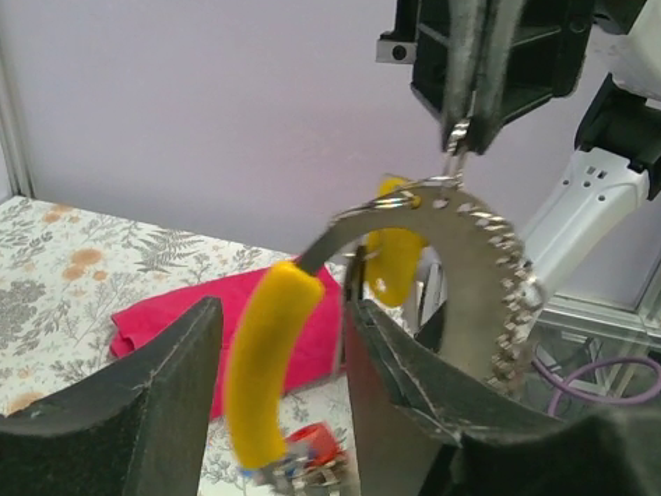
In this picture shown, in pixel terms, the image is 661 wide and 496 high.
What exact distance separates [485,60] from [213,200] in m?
0.757

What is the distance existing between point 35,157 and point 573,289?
894 millimetres

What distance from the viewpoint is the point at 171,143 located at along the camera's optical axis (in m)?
0.835

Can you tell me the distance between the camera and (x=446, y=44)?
0.193 m

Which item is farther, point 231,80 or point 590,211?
point 231,80

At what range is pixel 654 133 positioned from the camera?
1.586 feet

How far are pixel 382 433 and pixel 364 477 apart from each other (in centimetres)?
2.8

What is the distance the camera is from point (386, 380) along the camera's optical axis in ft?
0.293

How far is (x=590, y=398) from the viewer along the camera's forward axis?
0.626 metres

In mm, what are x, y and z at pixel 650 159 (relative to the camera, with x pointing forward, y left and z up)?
(479, -273, 75)

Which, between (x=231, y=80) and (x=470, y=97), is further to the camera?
(x=231, y=80)

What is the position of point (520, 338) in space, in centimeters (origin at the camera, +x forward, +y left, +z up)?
(15.7, -5.3, -2.6)

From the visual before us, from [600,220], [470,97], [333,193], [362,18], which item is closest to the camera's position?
[470,97]

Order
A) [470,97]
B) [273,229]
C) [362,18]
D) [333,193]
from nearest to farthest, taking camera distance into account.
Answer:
[470,97] < [362,18] < [333,193] < [273,229]

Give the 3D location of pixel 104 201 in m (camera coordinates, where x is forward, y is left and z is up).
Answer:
(0.925, 0.396, 0.081)

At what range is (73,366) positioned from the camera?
59.1 centimetres

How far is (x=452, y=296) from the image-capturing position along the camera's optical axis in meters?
0.162

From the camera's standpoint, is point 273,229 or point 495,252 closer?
point 495,252

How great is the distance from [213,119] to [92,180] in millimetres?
269

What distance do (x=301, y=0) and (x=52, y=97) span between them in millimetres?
445

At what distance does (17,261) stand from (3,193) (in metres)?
0.245

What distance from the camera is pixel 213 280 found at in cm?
72.7

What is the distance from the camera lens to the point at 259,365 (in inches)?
5.96
